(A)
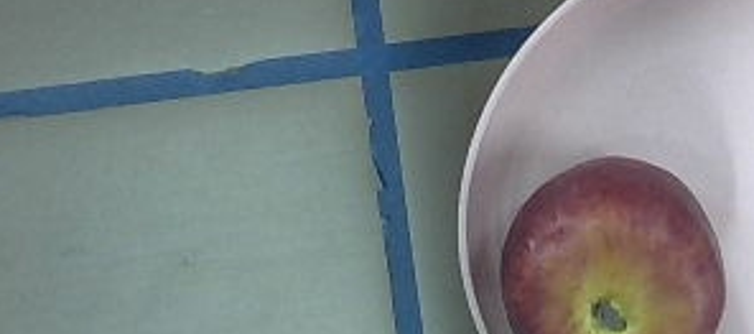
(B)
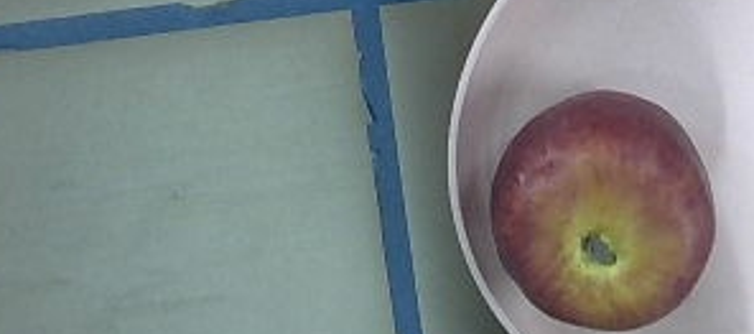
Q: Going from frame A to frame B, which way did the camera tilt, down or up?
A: down
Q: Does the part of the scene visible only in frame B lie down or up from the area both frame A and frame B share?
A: down
